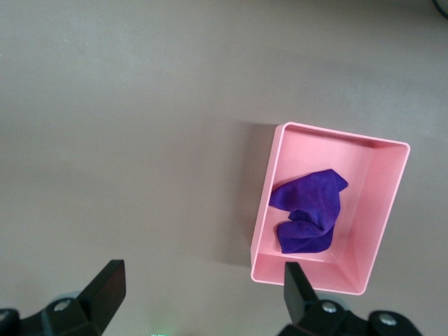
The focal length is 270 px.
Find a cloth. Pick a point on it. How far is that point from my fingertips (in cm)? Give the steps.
Where the fingertips would meet: at (207, 267), depth ≈ 16.4 cm
Cloth: at (308, 213), depth ≈ 57.8 cm
Forward = object depth - fingertip depth = 57.8 - 16.4 = 41.4 cm
Right of the fingertips ≈ 18.7 cm
Down from the fingertips ≈ 3.6 cm
Total distance = √(forward² + right² + down²) = √(41.4² + 18.7² + 3.6²) = 45.6 cm
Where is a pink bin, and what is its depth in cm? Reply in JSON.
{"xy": [381, 218], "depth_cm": 53.3}
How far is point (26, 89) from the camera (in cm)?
55.0
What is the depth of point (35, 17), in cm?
52.2
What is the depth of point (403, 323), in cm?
9.3
